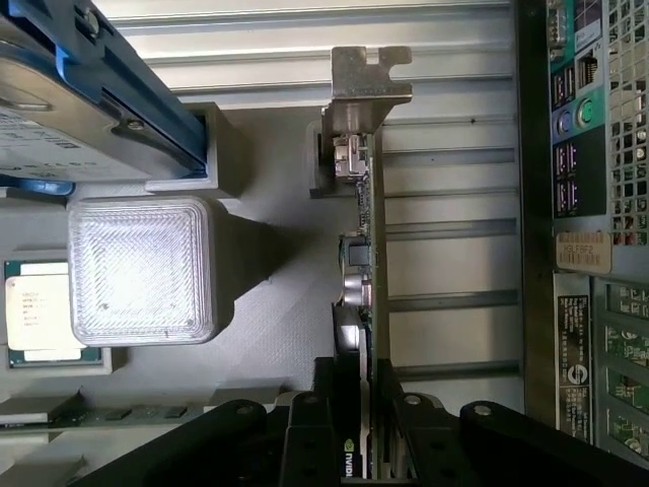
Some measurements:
- I want the one farther from the camera, the gpu seen at [367, 217] or the ribbed white block seen at [143, 268].
- That's the gpu.
- I'd like to know how much farther point [175, 146] is than the drive seen at [92, 91] from where the camera is.
- Something like 0.056 meters.
- What depth does the camera see point [279, 330] at?
- The camera is 0.214 meters from point [279, 330].
- Checking: how far is point [32, 471] from my camera right now?
- About 0.206 meters from the camera.
- Find the depth of point [476, 149].
- Looks like 0.219 meters.
- So is point [18, 41] further from the camera than 0.033 meters, would you say? True or false?
- True.
- Point [243, 338] is how far from the camera?
- It's roughly 0.214 meters from the lens.
- How far from the camera would you say point [359, 31] is?
- The depth is 0.219 meters.
